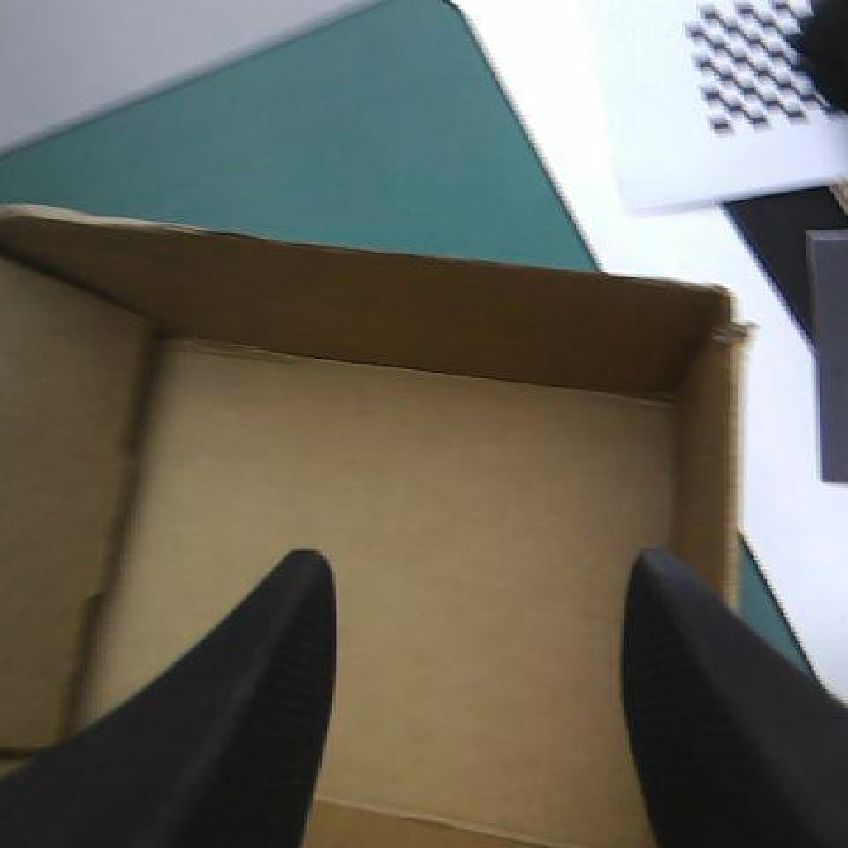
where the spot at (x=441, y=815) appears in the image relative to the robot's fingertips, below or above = below
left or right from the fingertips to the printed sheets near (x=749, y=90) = right
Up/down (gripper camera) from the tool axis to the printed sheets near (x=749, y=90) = up
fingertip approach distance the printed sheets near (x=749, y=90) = 0.349 m
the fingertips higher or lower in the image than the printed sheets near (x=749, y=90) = lower
